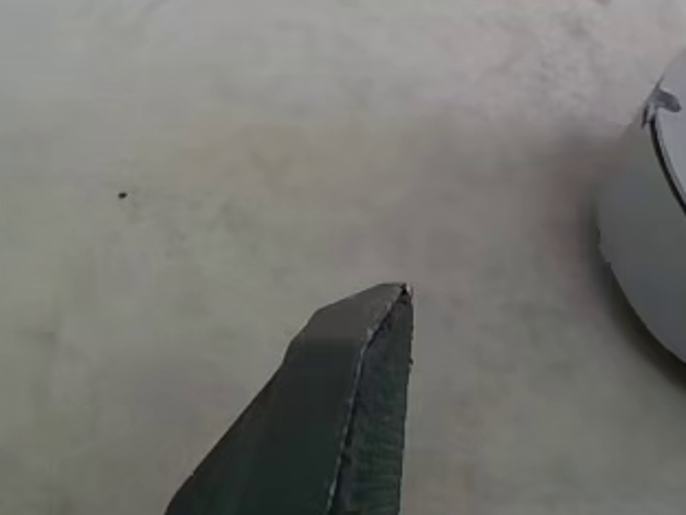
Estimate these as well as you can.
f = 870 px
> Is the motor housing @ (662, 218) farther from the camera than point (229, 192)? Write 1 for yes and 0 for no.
0
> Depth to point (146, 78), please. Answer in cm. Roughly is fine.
20 cm
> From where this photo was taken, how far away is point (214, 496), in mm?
67 mm
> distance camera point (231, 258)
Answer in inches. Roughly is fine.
7 in
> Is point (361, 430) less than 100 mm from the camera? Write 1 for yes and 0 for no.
1
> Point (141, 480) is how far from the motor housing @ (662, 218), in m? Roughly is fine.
0.10 m
